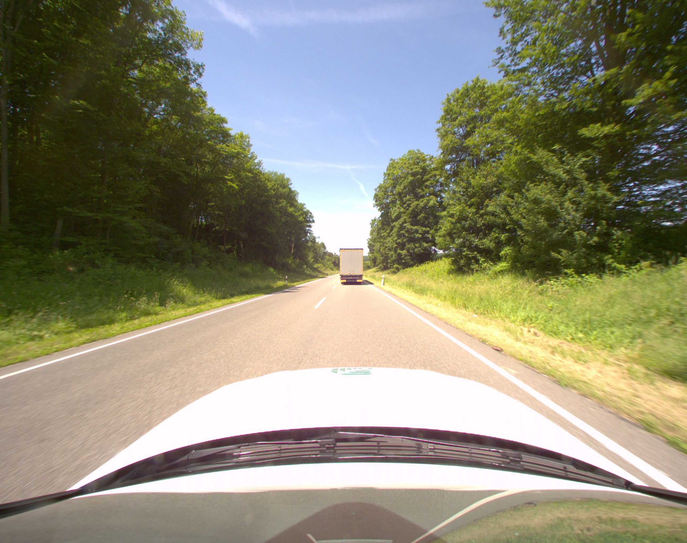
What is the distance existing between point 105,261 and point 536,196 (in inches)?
859

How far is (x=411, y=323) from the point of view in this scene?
737 cm

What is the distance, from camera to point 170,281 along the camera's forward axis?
15.5 m

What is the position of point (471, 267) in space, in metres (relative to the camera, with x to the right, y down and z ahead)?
(8.56, -0.13, 17.88)

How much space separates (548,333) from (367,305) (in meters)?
6.52

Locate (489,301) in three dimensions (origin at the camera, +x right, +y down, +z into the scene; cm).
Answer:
(480, 105, 872)

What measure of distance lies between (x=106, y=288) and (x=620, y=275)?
1949cm

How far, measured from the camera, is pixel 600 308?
604 centimetres

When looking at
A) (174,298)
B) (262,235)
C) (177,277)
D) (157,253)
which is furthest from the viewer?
(262,235)

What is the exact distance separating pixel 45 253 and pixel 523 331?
21948 millimetres

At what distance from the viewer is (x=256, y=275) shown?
31.7m

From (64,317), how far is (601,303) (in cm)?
1477

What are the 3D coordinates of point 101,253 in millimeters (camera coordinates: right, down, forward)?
(-15180, -1016, 15809)

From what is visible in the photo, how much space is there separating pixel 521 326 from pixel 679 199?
748 centimetres

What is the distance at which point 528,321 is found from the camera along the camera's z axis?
7223 mm

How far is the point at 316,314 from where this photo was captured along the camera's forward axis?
354 inches

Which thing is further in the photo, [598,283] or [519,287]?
[519,287]

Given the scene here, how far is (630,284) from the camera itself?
673 centimetres

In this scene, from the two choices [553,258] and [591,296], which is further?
[553,258]

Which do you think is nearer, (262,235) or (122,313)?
(122,313)

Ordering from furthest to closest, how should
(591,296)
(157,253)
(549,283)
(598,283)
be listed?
(157,253) → (549,283) → (598,283) → (591,296)

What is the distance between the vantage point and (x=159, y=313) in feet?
31.9

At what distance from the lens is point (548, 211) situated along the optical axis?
961 centimetres
